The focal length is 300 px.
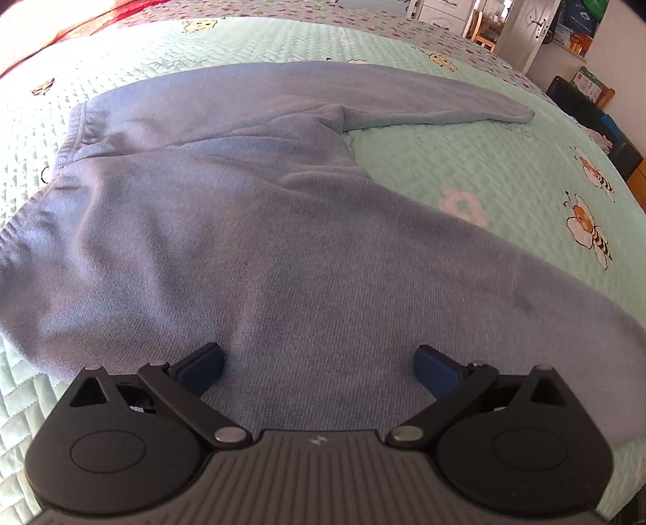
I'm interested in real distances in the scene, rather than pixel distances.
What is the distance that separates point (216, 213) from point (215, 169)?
4.3 cm

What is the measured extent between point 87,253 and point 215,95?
22.8cm

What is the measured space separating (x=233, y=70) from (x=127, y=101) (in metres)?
0.143

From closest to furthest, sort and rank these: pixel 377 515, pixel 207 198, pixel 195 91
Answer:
1. pixel 377 515
2. pixel 207 198
3. pixel 195 91

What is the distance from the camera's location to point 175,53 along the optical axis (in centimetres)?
35.8

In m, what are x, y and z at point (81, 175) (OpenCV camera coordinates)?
(-0.203, -0.085, 0.188)

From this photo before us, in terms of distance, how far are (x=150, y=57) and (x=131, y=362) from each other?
0.486 meters

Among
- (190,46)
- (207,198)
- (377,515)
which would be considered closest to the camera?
(377,515)

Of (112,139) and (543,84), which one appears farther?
(543,84)

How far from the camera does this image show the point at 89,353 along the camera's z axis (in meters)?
0.129

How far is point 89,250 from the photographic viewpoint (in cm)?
15.6

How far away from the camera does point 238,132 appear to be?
9.67 inches

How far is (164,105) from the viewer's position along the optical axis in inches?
10.28

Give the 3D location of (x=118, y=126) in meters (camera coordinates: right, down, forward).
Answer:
(-0.209, -0.154, 0.234)

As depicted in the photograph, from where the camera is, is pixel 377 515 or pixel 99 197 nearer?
pixel 377 515

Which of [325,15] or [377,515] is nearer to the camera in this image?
[377,515]

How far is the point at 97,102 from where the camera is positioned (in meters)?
0.247

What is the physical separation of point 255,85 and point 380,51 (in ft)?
1.369

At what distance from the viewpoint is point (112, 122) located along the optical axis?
0.774 ft

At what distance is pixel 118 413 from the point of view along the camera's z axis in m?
0.061

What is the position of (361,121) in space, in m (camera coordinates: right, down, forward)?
(0.047, -0.169, 0.300)

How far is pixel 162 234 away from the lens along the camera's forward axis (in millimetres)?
175

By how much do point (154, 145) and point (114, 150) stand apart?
0.139 ft
